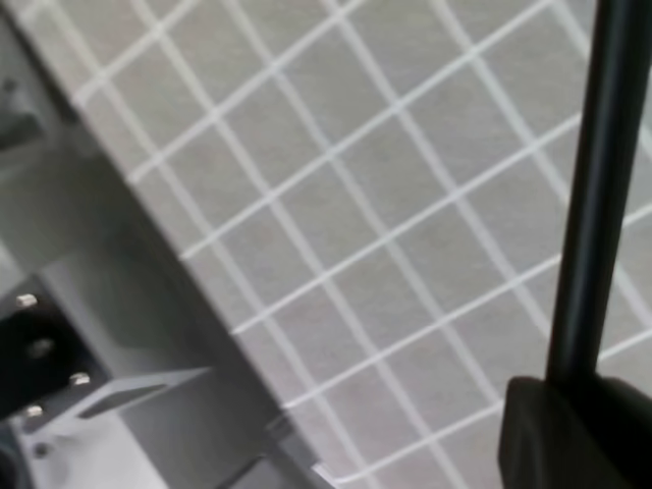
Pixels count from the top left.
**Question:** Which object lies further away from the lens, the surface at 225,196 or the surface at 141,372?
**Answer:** surface at 141,372

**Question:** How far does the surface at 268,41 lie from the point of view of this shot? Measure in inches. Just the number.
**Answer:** 11.8

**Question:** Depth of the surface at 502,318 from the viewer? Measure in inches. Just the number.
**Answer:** 11.6

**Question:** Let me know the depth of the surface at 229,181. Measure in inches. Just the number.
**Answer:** 12.5

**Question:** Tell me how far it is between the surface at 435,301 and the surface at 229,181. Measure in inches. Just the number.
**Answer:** 4.7

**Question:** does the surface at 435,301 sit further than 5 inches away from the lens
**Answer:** yep

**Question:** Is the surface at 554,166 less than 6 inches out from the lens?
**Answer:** nope

